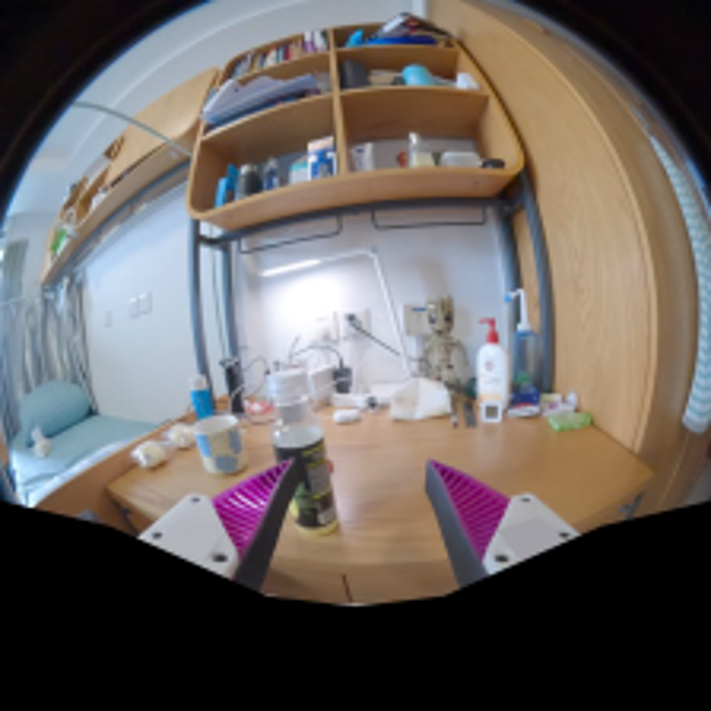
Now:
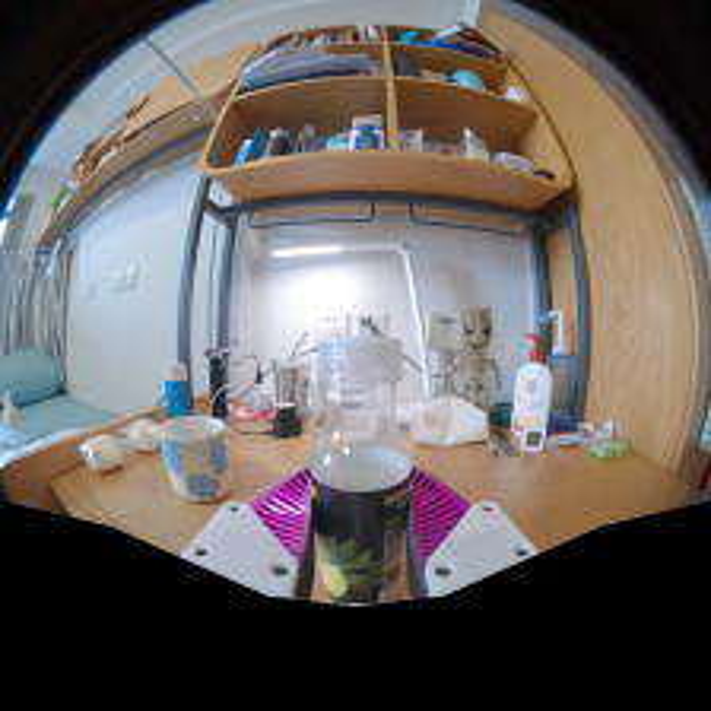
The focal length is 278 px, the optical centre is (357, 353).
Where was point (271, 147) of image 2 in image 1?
[243, 184]
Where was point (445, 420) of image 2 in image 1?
[414, 398]
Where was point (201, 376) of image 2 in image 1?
[219, 382]
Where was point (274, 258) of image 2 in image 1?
[266, 275]
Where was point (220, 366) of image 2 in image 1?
[233, 373]
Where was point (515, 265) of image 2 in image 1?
[483, 248]
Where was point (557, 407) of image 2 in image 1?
[524, 380]
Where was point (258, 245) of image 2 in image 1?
[252, 264]
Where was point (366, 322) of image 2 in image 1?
[351, 318]
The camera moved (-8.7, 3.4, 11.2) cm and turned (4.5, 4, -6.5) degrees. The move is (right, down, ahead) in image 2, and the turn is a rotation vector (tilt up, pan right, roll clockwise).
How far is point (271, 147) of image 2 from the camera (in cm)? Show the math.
Same point in image 1: (243, 184)
Lens distortion: too large to triangulate
Depth: about 45.3 cm
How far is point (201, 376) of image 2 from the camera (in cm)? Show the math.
Same point in image 1: (219, 382)
Lens distortion: too large to triangulate
Depth: about 71.9 cm
